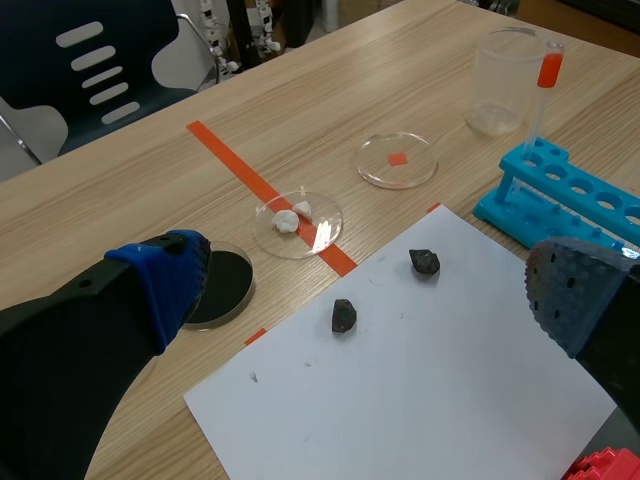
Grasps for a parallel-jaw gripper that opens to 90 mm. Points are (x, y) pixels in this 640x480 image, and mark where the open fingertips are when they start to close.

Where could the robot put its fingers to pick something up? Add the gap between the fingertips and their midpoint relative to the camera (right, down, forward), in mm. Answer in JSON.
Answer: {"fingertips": [[261, 209], [314, 242]], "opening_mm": 73, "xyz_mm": [-37, -22, 394]}

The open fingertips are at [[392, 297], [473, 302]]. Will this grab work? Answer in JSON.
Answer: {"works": false, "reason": "misses"}

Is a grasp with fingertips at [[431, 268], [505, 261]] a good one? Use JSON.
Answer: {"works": false, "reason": "finger_hits_object"}

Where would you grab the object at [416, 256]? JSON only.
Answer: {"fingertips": [[392, 261], [455, 274]]}

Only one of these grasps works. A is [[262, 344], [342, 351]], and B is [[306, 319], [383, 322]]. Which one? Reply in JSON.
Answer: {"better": "B", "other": "misses"}

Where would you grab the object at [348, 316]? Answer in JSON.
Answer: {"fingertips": [[321, 318], [368, 318]]}

